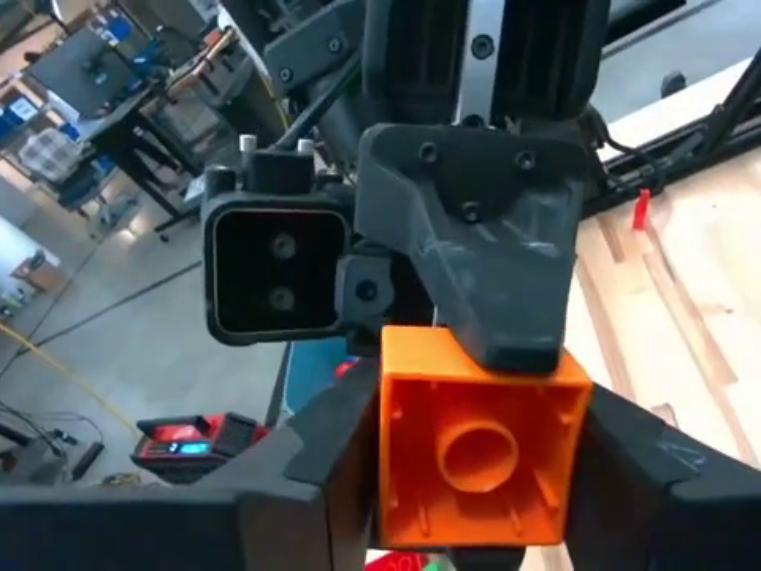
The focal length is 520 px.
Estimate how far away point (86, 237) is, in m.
5.531
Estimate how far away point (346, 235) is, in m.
0.176
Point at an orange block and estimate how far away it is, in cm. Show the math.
Position in the image: (390, 462)
Edge pixels: (379, 437), (577, 441)
Apparent size = √((577 - 379)² + (441 - 437)²) = 198 px
True size ≈ 3.1 cm
Depth = focal length · true size / apparent size = 520 · 3.1 / 198 = 8.1 cm
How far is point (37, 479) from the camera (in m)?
2.757
